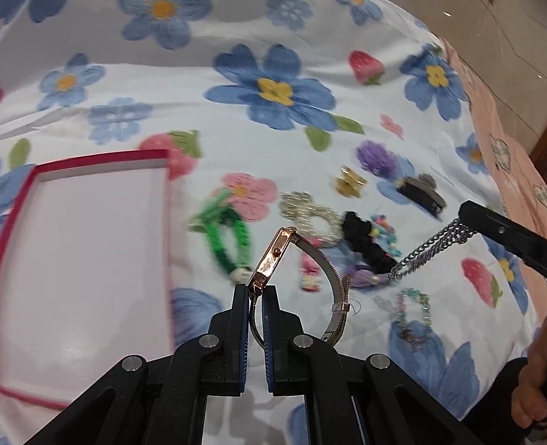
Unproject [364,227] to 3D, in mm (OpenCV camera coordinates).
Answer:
(105, 5, 276)

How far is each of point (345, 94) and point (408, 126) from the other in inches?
7.78

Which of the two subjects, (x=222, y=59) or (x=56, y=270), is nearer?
(x=56, y=270)

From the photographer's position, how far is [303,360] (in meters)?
0.071

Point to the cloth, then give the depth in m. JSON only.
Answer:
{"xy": [184, 96], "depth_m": 0.385}

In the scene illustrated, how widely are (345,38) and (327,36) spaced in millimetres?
52

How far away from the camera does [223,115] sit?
0.384 metres

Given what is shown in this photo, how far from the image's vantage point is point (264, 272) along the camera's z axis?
115mm

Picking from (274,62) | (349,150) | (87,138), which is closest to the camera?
(87,138)

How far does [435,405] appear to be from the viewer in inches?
1.75

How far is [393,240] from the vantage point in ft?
1.004

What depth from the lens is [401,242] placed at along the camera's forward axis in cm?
31.1

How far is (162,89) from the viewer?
37.5 cm

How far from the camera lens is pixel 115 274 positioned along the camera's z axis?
200 millimetres

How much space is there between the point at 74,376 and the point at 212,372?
0.581 feet

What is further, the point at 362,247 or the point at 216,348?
the point at 362,247

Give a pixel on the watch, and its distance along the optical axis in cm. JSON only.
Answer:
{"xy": [272, 257], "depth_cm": 11.8}

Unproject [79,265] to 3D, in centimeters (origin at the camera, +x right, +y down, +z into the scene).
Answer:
(-19.2, 4.2, 19.2)

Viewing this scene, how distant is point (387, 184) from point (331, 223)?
0.177 meters
